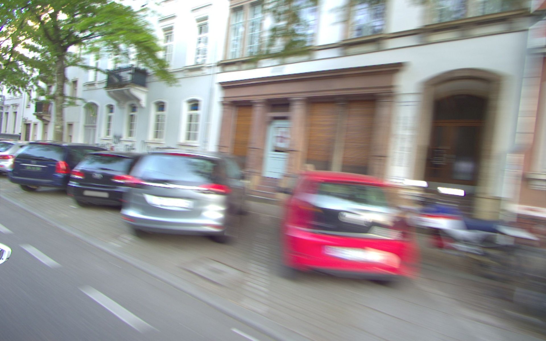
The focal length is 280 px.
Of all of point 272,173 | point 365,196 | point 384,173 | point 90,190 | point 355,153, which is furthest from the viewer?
point 272,173

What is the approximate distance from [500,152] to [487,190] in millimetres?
967

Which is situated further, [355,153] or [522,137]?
[355,153]

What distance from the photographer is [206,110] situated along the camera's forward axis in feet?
42.8

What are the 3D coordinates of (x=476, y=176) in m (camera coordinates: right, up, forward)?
(6.18, 0.04, 8.58)

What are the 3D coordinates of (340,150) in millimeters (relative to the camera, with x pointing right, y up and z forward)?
(2295, 914, 9711)

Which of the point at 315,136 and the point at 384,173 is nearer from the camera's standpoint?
the point at 384,173

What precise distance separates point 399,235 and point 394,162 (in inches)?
210

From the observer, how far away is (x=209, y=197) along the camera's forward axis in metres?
4.55

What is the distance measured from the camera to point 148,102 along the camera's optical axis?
51.2 feet

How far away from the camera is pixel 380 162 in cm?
856

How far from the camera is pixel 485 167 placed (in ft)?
27.4

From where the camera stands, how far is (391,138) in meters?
8.48

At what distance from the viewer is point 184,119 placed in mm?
13949

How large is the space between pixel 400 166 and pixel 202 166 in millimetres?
6169

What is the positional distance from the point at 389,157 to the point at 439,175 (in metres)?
2.02

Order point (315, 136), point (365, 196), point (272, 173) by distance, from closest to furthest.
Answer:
point (365, 196) < point (315, 136) < point (272, 173)

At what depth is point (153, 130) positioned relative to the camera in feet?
50.8

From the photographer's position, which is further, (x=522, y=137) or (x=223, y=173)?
(x=522, y=137)

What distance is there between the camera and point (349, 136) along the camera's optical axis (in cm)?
955

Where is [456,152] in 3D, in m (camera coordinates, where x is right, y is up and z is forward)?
(5.77, 0.78, 8.89)

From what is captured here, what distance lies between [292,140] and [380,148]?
312cm

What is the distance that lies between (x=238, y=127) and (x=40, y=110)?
20989 mm
